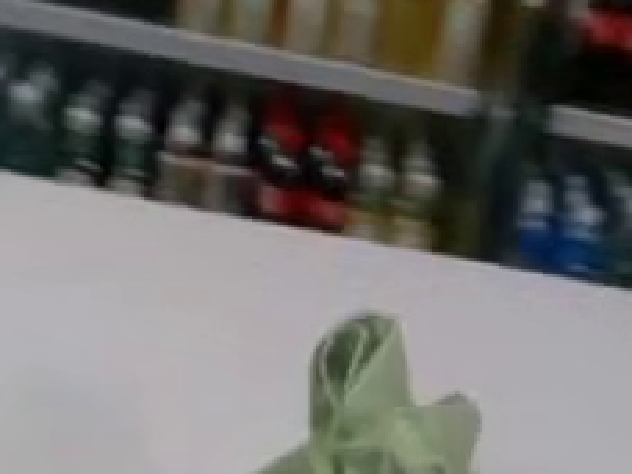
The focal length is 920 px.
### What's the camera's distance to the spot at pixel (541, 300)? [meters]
0.612 m.

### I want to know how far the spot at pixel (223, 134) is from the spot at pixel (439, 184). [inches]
They're about 13.1 in apart.

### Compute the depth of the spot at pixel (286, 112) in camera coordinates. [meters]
Roughly 1.443 m from the viewpoint.

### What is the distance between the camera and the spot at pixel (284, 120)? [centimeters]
141.5 cm from the camera.

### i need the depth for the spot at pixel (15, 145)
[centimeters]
Approximately 134.9 cm.

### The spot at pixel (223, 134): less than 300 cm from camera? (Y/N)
Y

